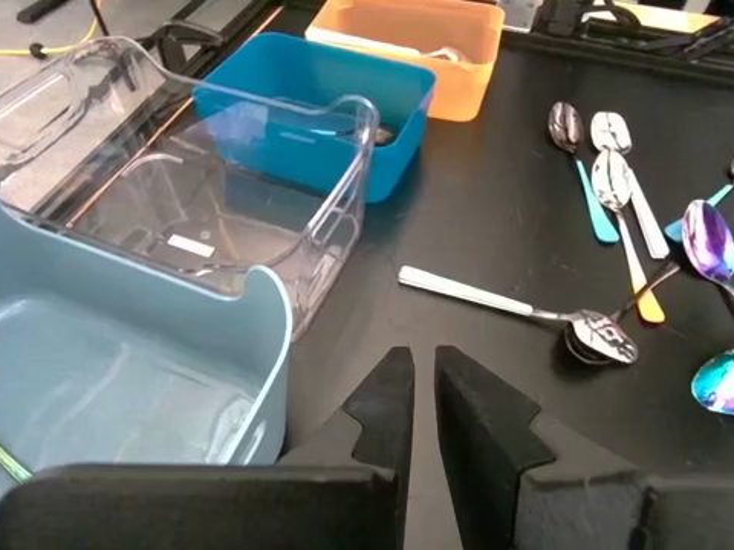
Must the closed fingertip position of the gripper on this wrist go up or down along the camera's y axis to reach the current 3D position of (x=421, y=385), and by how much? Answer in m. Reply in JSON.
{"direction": "down", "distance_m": 0.053}

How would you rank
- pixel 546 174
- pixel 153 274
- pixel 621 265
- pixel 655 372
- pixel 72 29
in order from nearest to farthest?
pixel 153 274 → pixel 655 372 → pixel 621 265 → pixel 546 174 → pixel 72 29

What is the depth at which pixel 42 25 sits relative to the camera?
229.8cm

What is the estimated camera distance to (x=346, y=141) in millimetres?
378

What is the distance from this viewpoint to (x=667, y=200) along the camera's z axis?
43.5 cm

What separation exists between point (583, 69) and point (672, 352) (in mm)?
367

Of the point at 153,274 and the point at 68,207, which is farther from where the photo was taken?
the point at 68,207

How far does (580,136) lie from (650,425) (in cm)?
28.6

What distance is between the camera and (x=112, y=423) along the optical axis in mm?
309

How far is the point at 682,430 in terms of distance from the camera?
1.014 ft

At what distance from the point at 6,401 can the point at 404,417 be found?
346 millimetres

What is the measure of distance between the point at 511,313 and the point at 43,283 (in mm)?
336

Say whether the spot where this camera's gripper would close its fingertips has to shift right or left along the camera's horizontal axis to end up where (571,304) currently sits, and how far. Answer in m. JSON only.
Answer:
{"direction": "right", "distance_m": 0.141}

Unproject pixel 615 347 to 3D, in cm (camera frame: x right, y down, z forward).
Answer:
(16.9, 4.9, 33.1)

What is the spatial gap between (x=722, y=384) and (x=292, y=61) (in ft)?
1.498

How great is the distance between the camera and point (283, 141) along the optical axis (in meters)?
0.410

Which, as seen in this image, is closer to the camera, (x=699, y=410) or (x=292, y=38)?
(x=699, y=410)

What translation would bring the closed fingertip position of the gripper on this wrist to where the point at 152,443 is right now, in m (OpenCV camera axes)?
(-0.143, 0.083, 0.193)

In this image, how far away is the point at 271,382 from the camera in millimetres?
197

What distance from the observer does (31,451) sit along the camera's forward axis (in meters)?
0.298

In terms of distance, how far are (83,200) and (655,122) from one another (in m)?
0.554

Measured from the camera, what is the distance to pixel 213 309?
287 millimetres

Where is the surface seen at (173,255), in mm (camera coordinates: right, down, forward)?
(-153, -15, 394)

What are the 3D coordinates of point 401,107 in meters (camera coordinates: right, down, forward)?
(0.033, -0.161, 0.477)

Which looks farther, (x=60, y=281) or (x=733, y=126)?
(x=733, y=126)

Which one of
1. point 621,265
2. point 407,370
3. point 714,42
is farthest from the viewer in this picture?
point 714,42

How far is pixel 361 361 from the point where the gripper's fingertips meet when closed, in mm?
233
